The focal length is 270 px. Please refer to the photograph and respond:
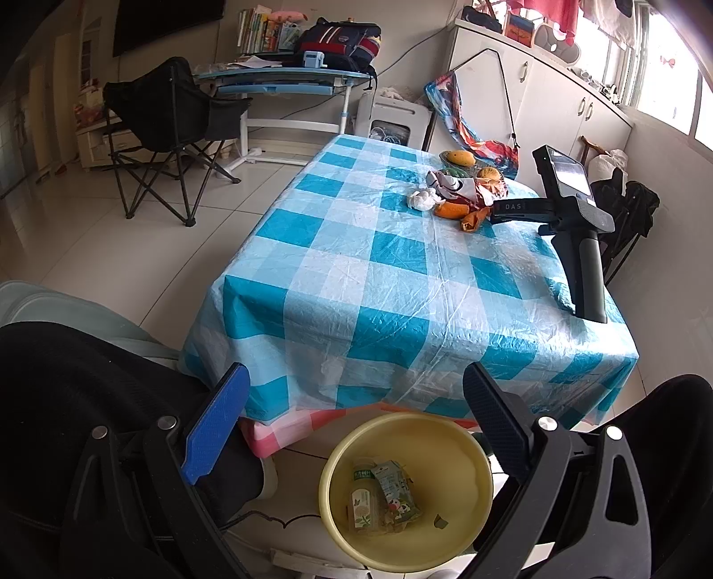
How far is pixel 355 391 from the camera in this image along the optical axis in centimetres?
27.4

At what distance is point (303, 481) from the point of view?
436 mm

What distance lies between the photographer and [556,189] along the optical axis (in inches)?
8.96

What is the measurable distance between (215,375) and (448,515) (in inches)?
15.30

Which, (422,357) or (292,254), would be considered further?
(292,254)

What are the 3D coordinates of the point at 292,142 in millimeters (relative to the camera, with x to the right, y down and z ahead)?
(-378, -893, 1474)

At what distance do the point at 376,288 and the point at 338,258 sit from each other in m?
0.05

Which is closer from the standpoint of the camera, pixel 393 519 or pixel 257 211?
pixel 393 519

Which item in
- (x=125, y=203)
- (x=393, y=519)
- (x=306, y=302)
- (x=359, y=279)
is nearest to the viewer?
(x=306, y=302)

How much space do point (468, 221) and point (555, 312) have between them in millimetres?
153

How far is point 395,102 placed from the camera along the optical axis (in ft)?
3.55

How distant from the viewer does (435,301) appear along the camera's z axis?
0.22 metres

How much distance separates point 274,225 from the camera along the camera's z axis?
0.26 metres

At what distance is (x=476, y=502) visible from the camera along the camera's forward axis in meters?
0.26

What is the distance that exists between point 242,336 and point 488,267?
25.3 cm

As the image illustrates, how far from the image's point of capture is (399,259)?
253mm

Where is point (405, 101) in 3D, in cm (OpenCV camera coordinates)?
(24.0, -89.6, 107.1)
